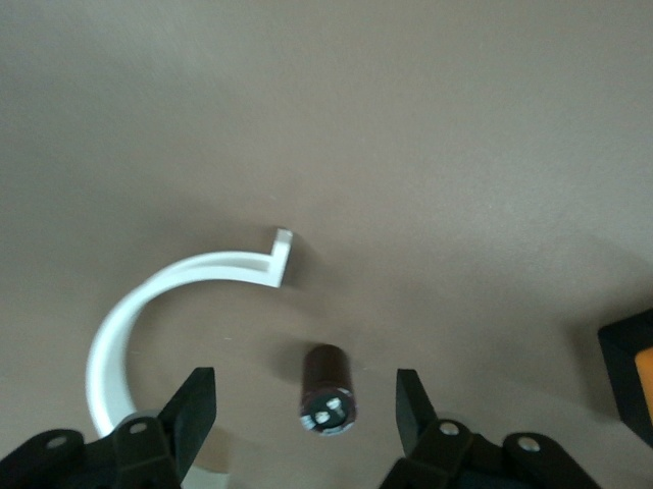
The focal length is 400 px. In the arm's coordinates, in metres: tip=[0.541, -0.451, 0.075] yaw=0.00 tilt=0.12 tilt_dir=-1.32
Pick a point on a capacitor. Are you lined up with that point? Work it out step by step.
Capacitor: at (327, 389)
Spot straight below the gripper: (308, 325)
Error right in the image ≈ 0.009 m
Error up in the image ≈ -0.016 m
Image right, in the arm's axes = (cos(yaw), sin(yaw)) = (cos(0.00), sin(0.00)) = (1.000, 0.000)
Image up, in the arm's axes = (-sin(yaw), cos(yaw)) = (0.000, 1.000)
Move = error right × image right + error up × image up = 0.009 × (1.000, 0.000) + (-0.016) × (0.000, 1.000) = (0.009, -0.016) m
New position = tip + move = (0.541, -0.451) + (0.009, -0.016) = (0.550, -0.467) m
Distance to move = √(0.009² + (-0.016)²) = 0.018 m
Lined up (within 0.02 m)? 0.018 < 0.02, so yes
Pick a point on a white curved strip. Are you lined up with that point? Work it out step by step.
White curved strip: at (127, 309)
Spot straight below the gripper: (308, 325)
Error right in the image ≈ -0.097 m
Error up in the image ≈ 0.022 m
Image right, in the arm's axes = (cos(yaw), sin(yaw)) = (cos(0.00), sin(0.00)) = (1.000, 0.000)
Image up, in the arm's axes = (-sin(yaw), cos(yaw)) = (0.000, 1.000)
Move = error right × image right + error up × image up = -0.097 × (1.000, 0.000) + 0.022 × (0.000, 1.000) = (-0.097, 0.022) m
New position = tip + move = (0.541, -0.451) + (-0.097, 0.022) = (0.444, -0.429) m
Distance to move = √((-0.097)² + 0.022²) = 0.099 m
Lined up (within 0.02 m)? 0.099 ≥ 0.02, so no
